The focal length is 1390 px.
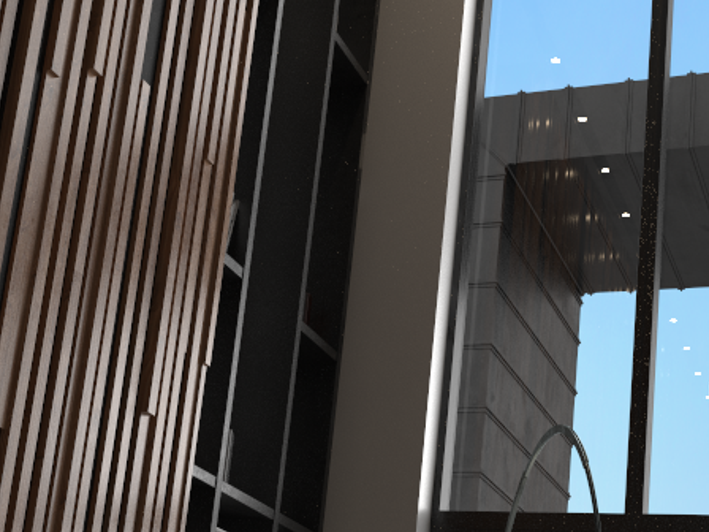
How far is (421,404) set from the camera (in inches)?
232

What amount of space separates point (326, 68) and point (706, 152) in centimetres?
168

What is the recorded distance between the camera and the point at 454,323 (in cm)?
617

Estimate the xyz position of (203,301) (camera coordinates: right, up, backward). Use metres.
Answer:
(-0.50, -0.12, -4.61)

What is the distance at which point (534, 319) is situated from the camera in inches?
242

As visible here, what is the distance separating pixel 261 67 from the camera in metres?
5.62

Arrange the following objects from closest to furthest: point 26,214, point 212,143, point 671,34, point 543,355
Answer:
point 26,214, point 212,143, point 543,355, point 671,34

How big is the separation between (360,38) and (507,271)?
1.33m

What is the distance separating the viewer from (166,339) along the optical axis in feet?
14.3

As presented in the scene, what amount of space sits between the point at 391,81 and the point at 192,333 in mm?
2410

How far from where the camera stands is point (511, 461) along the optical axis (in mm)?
5925

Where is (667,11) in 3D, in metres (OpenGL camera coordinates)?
(1.38, 1.10, -6.39)

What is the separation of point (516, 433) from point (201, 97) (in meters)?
2.17

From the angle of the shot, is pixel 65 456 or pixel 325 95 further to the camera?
pixel 325 95

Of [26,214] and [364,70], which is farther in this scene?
[364,70]

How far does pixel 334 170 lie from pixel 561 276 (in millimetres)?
1145

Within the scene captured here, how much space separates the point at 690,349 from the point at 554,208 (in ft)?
3.04

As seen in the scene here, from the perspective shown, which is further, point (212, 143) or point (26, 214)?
point (212, 143)

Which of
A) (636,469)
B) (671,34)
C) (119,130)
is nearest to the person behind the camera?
(119,130)

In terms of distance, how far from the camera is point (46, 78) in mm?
3867

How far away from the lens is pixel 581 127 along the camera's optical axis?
644 centimetres

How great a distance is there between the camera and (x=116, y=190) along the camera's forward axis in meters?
4.13

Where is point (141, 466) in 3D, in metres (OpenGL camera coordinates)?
(-0.65, -0.61, -4.19)
